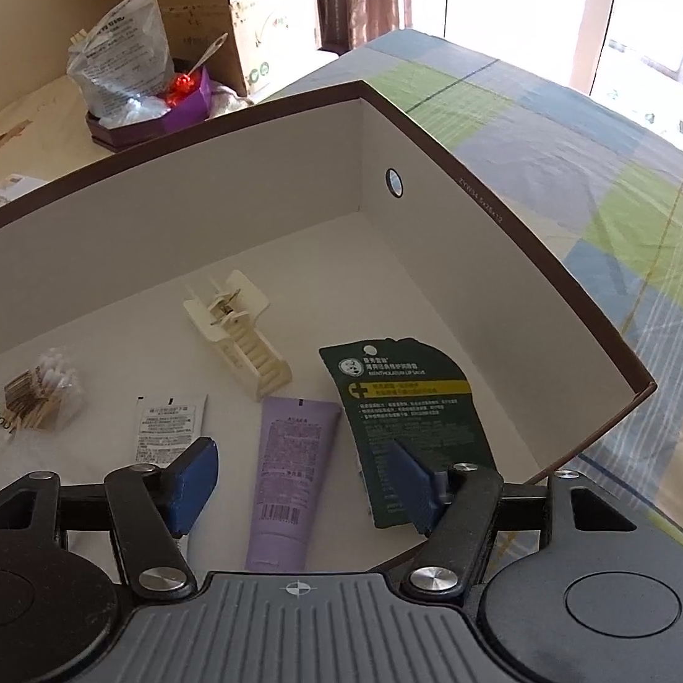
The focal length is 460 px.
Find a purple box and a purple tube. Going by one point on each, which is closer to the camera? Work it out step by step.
Purple box: pixel (190, 111), depth ≈ 94.2 cm
Purple tube: pixel (297, 427), depth ≈ 26.1 cm
Compare the depths: 26.1 < 94.2
Answer: purple tube
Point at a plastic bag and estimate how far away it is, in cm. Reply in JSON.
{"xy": [121, 61], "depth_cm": 91.8}
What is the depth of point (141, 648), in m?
0.043
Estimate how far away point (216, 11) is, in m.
0.902
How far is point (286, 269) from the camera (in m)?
0.334
